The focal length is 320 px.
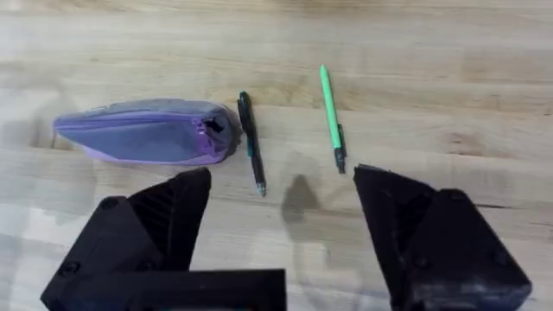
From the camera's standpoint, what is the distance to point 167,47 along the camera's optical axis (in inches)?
18.72

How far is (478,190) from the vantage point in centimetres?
37.1

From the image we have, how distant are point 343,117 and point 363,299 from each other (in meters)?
0.225

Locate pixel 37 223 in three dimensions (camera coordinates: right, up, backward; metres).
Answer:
(-0.365, -0.109, -0.474)

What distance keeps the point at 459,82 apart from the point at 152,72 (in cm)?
42.3

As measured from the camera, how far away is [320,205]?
1.320 ft

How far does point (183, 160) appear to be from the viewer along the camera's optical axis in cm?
41.5

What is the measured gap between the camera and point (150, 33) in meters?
0.484

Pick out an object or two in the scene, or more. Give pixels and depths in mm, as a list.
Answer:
- bag (148,130): 365 mm
- dark pen (251,155): 421 mm
- green pen (331,117): 407 mm

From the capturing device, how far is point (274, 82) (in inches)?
17.17

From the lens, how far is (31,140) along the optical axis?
1.630 feet

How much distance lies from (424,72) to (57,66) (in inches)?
21.80

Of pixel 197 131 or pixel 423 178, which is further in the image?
pixel 423 178

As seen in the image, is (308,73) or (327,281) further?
(308,73)

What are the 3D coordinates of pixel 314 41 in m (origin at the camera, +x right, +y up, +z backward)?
(0.048, 0.151, -0.434)

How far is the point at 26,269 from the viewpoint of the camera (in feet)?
1.533

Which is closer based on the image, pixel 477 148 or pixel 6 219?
pixel 477 148

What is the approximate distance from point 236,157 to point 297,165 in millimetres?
85
